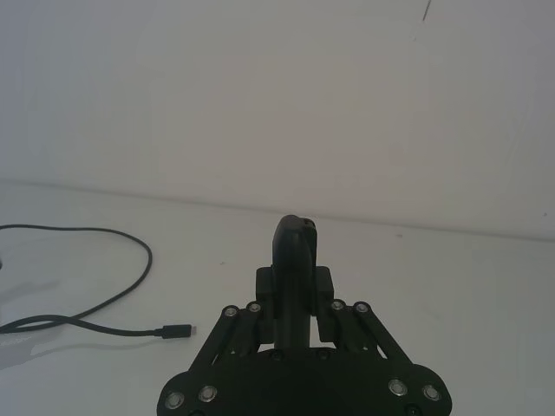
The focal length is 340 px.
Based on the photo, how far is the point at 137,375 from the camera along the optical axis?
0.296 m

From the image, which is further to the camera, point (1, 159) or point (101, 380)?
point (1, 159)

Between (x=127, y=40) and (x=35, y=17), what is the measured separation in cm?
12.8

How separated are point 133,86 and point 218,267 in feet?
0.955

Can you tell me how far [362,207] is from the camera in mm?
542

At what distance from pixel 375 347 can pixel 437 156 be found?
42.8 cm

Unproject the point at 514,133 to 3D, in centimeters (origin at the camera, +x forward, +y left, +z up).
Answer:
(45.8, -32.0, 10.1)

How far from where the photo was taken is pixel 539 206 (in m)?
0.503

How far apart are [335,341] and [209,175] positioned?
44.0cm

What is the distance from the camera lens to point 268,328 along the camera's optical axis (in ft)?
0.486

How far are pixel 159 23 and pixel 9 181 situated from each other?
1.261 feet

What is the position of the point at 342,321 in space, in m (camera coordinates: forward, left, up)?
(0.140, -0.026, -0.047)

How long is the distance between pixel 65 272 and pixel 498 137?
584 mm

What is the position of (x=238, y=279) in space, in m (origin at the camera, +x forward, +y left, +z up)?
(0.404, 0.049, -0.085)

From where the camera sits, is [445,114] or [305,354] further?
[445,114]

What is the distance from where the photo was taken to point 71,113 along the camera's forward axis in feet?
1.706

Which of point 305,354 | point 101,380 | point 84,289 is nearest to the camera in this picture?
point 305,354

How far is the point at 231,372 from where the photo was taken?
0.106 metres

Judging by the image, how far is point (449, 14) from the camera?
1.313ft

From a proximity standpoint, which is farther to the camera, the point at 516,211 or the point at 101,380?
the point at 516,211

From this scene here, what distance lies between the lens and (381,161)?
50.3cm

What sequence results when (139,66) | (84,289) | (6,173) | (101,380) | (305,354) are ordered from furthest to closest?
(6,173)
(139,66)
(84,289)
(101,380)
(305,354)

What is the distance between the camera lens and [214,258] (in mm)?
434
